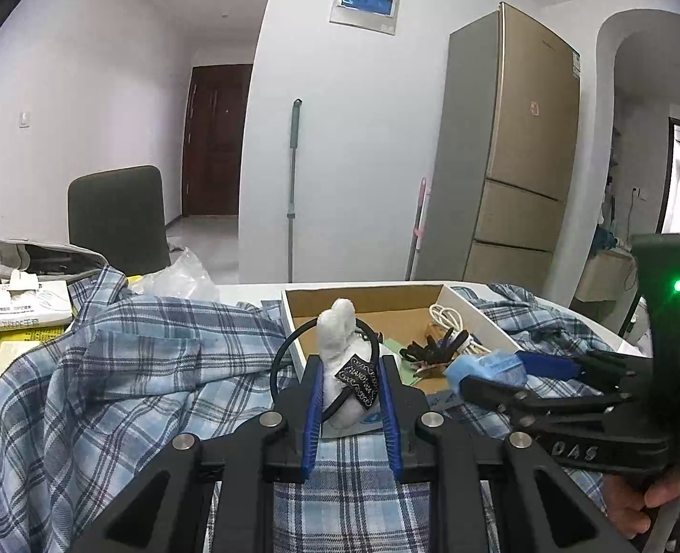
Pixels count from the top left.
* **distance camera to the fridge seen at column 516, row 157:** 92.2 cm
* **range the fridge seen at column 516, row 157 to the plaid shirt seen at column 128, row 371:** 126.3 cm
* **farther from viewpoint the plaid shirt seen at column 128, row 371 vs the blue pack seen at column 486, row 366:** the plaid shirt
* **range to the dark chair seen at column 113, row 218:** 70.5 cm
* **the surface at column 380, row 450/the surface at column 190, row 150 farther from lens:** the surface at column 190, row 150
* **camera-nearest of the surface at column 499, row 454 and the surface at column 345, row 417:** the surface at column 499, row 454
